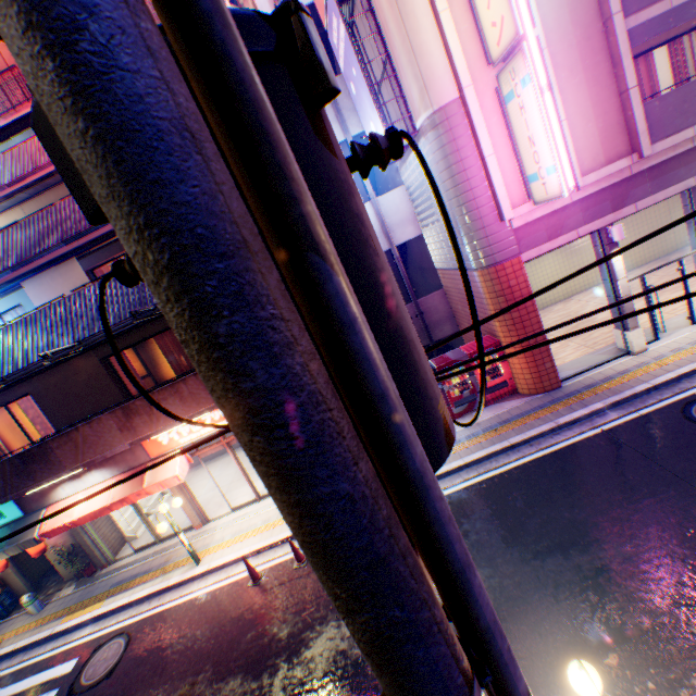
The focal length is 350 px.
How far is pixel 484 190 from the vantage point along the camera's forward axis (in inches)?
385

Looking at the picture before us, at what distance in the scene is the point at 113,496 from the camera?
11.2 metres

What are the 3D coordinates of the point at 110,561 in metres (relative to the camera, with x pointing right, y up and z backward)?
(-8.89, -7.99, -13.02)

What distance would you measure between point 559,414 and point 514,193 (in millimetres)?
6455

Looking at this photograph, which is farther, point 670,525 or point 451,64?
point 451,64

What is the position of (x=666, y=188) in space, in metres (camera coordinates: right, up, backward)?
(9.11, 4.56, -9.97)

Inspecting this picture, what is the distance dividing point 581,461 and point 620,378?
3.56 m

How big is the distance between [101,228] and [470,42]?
11774 millimetres

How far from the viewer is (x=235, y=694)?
6867 mm

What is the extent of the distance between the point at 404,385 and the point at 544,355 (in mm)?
11373

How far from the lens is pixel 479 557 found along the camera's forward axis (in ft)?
24.0

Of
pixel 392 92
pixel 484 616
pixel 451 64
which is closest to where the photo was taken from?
pixel 484 616

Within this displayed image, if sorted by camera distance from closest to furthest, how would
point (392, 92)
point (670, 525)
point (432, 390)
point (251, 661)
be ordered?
point (432, 390) < point (670, 525) < point (251, 661) < point (392, 92)

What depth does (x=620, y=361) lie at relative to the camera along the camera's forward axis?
11117 mm

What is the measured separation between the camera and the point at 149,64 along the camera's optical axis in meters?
0.48

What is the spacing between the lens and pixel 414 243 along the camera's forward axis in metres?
16.8

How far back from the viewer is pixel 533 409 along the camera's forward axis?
35.3 feet

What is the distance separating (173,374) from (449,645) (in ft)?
41.6

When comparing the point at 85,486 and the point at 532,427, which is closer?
the point at 532,427

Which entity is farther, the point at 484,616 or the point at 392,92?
the point at 392,92

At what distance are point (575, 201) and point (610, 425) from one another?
20.6 ft

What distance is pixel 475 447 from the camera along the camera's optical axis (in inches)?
405

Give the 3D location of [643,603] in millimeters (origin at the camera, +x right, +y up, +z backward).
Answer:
(4633, -4002, -5461)
